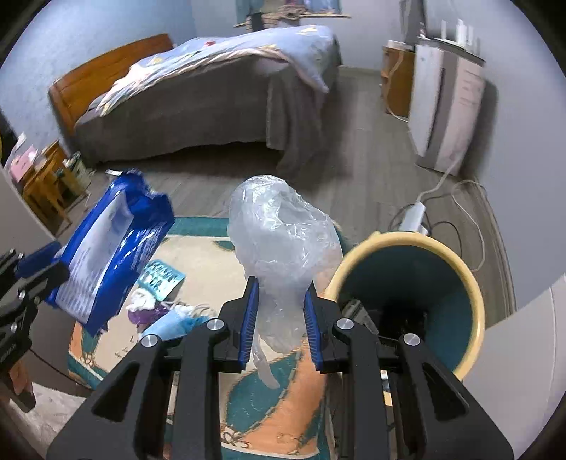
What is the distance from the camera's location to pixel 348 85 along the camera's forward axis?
1.737 meters

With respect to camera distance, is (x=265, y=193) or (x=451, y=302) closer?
(x=265, y=193)

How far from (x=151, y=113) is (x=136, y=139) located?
25.9cm

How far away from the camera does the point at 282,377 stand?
0.741 ft

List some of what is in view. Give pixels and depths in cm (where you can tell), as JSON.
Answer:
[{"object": "small wooden table", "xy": [46, 184]}, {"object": "yellow-rimmed teal bin", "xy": [474, 293]}, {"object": "crumpled clear plastic bag", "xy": [283, 237]}, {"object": "teal blister tray", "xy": [164, 279], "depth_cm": 33.5}]

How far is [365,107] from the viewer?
129.6cm

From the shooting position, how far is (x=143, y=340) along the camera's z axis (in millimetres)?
62

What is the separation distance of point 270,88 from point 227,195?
43.0cm

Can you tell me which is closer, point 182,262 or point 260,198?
point 260,198

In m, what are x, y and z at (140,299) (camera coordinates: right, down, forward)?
(-0.232, 0.113, 0.296)

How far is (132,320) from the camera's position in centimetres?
27.6

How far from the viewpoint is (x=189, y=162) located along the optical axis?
103.3 cm

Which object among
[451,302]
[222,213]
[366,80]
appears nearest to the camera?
[451,302]

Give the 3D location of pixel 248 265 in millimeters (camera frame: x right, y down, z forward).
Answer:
(-17, 19, 118)

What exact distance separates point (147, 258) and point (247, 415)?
22.0 centimetres

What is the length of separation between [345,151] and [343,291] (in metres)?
0.797

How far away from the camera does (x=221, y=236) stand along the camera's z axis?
381 mm

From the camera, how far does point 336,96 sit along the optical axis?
4.876ft
